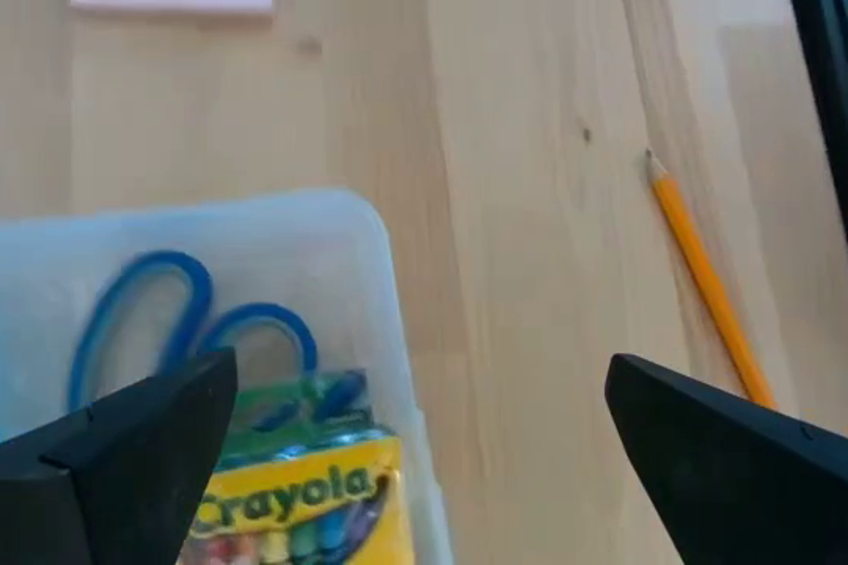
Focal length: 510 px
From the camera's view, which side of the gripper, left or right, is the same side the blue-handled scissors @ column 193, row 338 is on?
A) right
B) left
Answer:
B
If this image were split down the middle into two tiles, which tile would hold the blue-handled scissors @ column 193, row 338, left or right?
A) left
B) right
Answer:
A
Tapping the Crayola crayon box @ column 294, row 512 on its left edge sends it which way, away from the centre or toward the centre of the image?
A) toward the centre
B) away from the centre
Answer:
A
